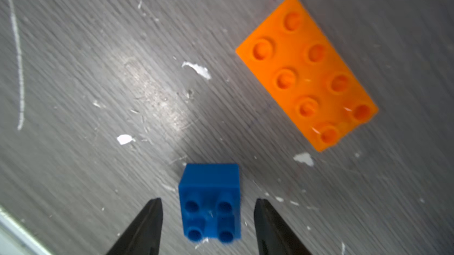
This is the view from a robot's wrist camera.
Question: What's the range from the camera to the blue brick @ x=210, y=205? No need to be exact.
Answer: Around 91 millimetres.

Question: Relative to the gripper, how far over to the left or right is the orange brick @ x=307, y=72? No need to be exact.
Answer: About 39 millimetres to the right.

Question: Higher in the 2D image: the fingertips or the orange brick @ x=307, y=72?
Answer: In the 2D image, the orange brick @ x=307, y=72 appears higher than the fingertips.

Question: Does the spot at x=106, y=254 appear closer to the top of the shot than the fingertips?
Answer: No.

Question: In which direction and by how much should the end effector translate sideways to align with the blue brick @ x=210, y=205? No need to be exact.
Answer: Approximately 3 millimetres to the left.

